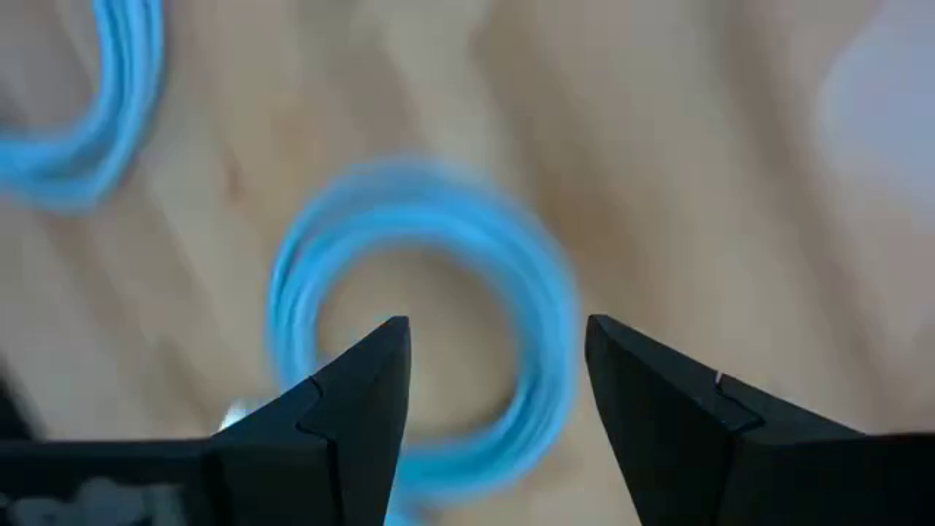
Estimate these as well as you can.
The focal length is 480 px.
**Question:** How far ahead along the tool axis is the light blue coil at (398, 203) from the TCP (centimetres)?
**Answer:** 10.3 centimetres more.

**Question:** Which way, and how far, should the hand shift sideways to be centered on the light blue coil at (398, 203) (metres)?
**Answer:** Around 0.039 metres left.

